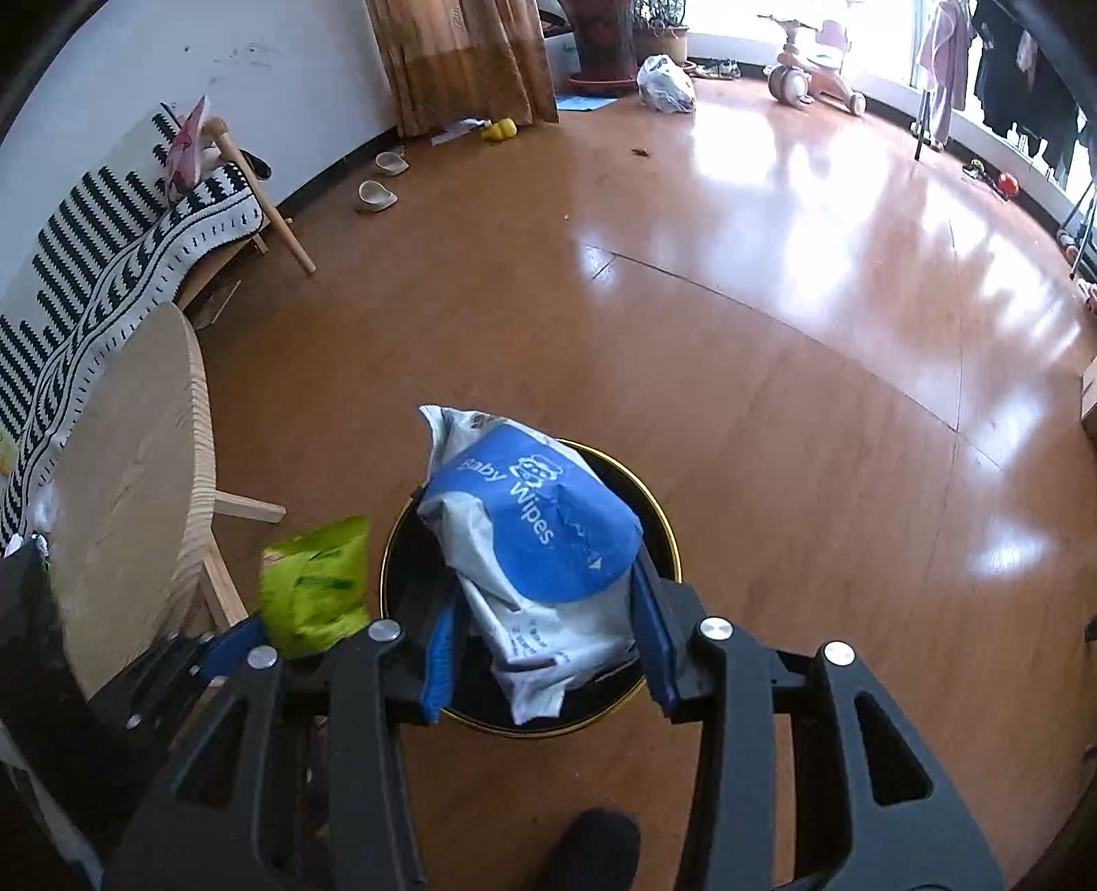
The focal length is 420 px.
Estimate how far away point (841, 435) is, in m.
0.557
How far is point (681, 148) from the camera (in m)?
1.064
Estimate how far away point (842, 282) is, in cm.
70.3
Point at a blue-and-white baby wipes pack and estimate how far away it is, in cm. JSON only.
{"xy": [539, 543], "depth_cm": 9.5}
